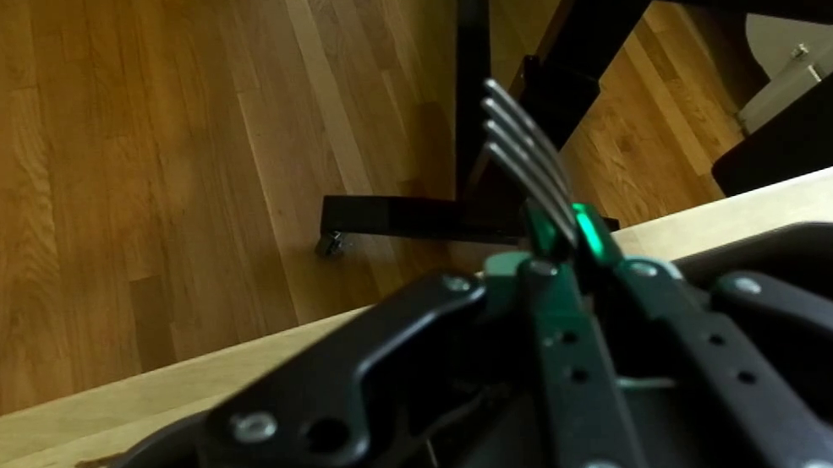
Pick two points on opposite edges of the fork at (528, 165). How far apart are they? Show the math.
True span ≈ 1.3 cm
Endpoints: (514, 179), (552, 144)
Span in pixels = √((552 - 514)² + (179 - 144)²) = 52 px
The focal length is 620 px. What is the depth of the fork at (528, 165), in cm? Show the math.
Distance = focal length · true span / span in pixels = 620 · 1.3 / 52 = 15.5 cm
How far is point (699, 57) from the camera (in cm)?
170.4
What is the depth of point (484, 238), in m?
1.246
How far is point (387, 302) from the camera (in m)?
0.115
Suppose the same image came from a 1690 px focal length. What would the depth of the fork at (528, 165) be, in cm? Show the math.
Distance = focal length · true span / span in pixels = 1690 · 1.3 / 52 = 42.2 cm
